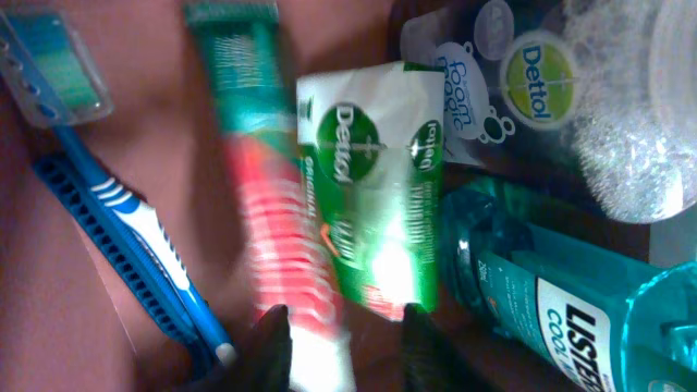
How far away is the mouthwash bottle seen at column 599, row 309 from the hand's fingertips?
A. 2.8 inches
B. 0.8 inches
C. 1.5 inches
A
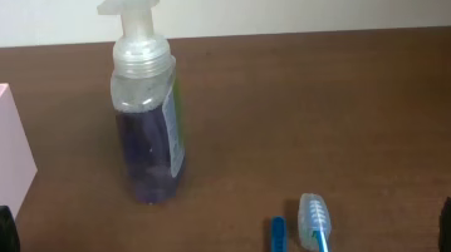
How far away is the bottle seen at column 145, row 92 from the hand's fingertips?
A. 15.2 inches
B. 4.0 inches
C. 7.8 inches
D. 2.1 inches
C
